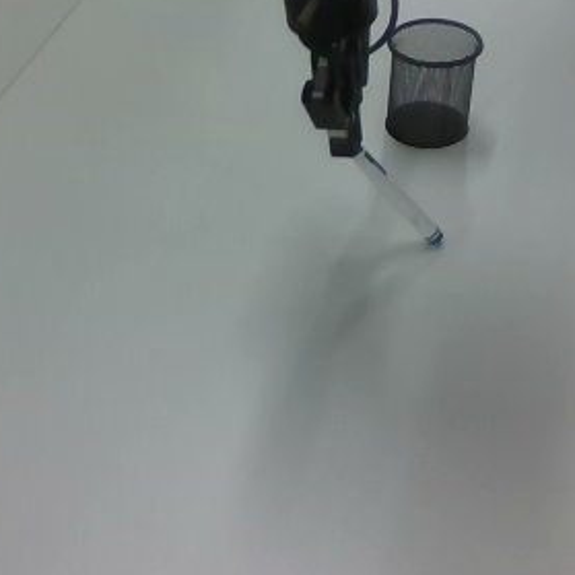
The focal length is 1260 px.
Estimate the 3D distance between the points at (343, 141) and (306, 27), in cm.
11.8
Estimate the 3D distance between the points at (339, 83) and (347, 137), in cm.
6.1
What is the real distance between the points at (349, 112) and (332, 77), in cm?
4.7
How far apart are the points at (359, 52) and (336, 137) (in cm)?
7.5
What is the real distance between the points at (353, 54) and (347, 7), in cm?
5.3
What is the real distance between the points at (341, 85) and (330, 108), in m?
0.035
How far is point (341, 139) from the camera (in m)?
1.063
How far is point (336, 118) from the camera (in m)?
1.017
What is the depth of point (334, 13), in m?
0.979
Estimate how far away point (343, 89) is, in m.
1.046
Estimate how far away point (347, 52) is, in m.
1.019
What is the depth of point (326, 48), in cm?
99.7
